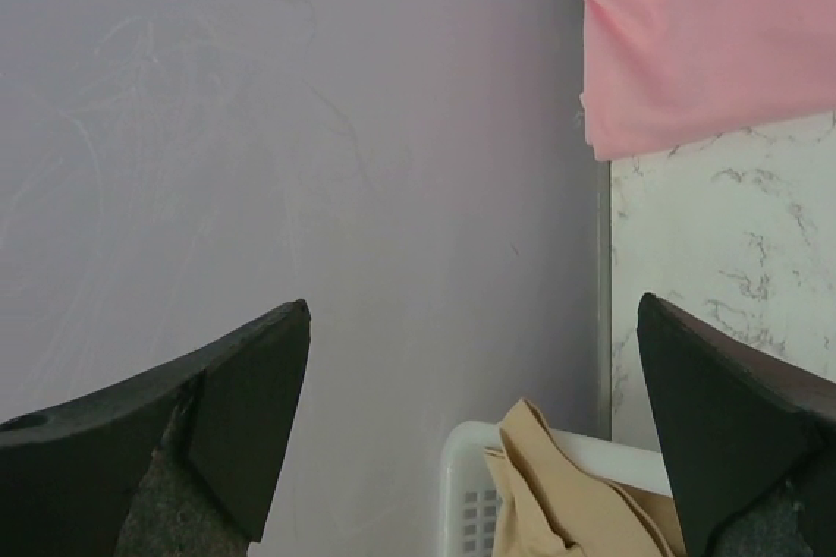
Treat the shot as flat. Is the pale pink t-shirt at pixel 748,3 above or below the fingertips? Above
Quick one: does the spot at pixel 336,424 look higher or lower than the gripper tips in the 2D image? Lower
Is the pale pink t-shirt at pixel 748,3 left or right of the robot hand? Right
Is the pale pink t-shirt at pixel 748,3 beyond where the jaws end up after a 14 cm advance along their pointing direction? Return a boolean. True
